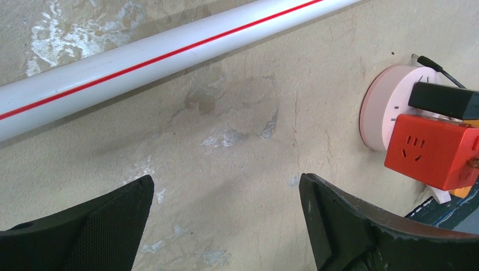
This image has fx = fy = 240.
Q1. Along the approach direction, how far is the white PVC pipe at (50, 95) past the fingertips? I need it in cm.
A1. 1.9 cm

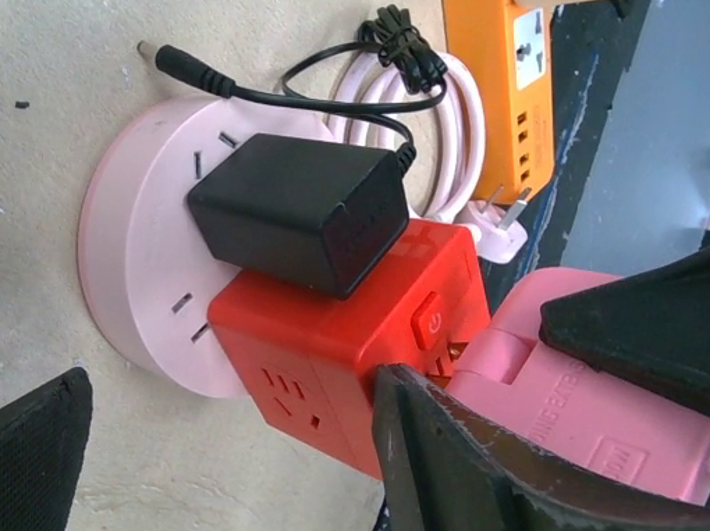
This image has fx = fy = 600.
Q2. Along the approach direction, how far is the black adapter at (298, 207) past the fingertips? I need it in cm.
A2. 3.1 cm

